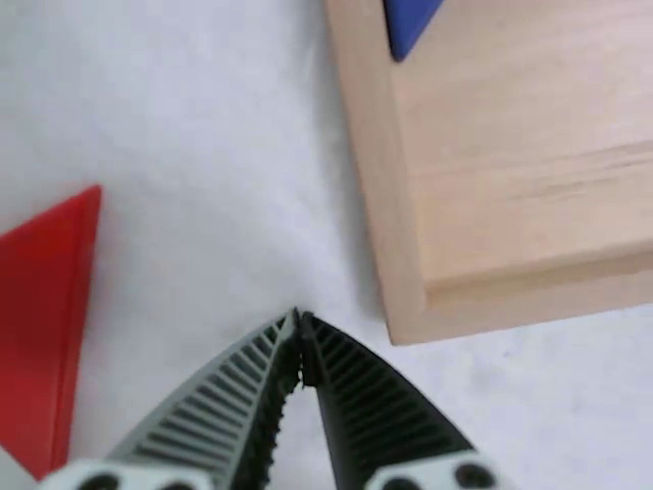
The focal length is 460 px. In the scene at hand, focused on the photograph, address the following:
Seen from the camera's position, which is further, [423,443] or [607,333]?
[607,333]

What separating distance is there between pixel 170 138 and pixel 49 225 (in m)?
0.034

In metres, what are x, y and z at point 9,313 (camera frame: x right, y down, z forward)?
(-0.077, 0.017, 0.113)

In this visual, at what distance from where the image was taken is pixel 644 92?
3.78 inches

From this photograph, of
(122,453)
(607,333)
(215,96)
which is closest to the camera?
(122,453)

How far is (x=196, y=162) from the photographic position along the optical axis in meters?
0.106

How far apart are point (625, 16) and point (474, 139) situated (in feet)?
0.119

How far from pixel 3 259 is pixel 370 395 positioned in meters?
0.090

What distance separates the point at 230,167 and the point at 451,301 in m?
0.061

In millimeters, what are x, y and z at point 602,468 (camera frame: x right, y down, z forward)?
(83, 67, 139)

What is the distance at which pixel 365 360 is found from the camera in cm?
10.3

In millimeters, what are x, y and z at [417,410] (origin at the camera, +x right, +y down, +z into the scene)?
(18, 32, 90)

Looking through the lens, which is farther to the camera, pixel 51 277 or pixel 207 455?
pixel 51 277

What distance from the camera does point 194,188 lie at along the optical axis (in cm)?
10.8

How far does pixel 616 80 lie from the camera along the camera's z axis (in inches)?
3.76

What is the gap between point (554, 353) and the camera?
0.124 metres

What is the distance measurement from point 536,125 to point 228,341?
92 millimetres

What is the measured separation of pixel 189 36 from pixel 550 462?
0.494ft

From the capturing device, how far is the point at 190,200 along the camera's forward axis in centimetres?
11.0

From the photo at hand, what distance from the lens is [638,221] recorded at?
106 mm

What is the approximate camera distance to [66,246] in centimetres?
10.6

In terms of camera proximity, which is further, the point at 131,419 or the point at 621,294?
the point at 131,419

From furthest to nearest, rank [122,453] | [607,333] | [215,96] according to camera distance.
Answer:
[607,333] > [215,96] > [122,453]
